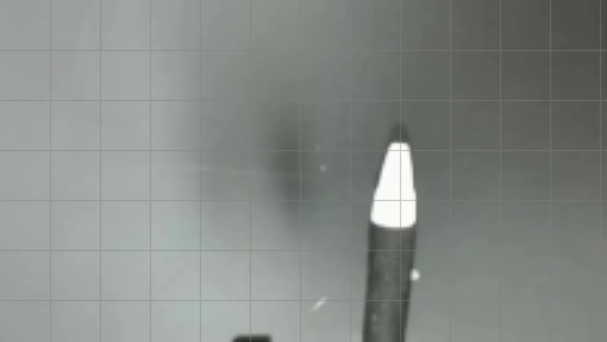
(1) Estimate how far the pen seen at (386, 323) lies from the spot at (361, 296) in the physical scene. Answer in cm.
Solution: 1.0 centimeters
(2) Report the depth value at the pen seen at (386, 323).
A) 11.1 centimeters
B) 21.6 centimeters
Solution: B) 21.6 centimeters
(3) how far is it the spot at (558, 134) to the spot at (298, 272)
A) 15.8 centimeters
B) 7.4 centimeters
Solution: B) 7.4 centimeters
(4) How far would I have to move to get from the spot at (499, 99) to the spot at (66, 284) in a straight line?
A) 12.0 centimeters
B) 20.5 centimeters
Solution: A) 12.0 centimeters
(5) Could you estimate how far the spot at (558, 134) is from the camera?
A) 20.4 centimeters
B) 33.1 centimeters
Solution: A) 20.4 centimeters
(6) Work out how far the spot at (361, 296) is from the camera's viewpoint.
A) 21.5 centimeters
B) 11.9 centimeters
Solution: A) 21.5 centimeters
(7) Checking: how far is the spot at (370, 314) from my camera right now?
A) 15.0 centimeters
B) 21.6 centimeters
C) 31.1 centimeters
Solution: B) 21.6 centimeters
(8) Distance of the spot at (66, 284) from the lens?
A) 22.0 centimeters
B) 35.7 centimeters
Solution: A) 22.0 centimeters
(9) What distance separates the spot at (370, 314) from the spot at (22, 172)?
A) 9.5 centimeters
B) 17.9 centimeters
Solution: A) 9.5 centimeters
